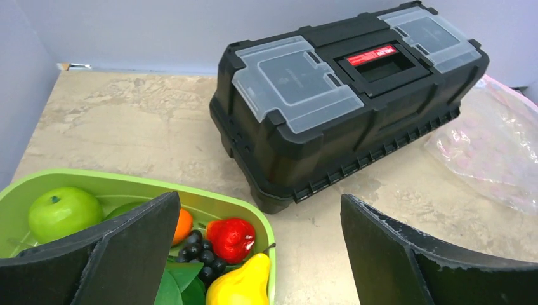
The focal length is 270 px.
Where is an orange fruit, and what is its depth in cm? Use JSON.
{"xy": [184, 227], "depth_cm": 37.9}
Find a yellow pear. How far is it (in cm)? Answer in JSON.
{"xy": [238, 288], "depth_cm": 28.8}
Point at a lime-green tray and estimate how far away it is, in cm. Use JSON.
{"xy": [118, 190], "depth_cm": 38.6}
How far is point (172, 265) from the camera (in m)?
0.30
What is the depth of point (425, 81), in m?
0.37
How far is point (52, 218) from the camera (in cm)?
33.6
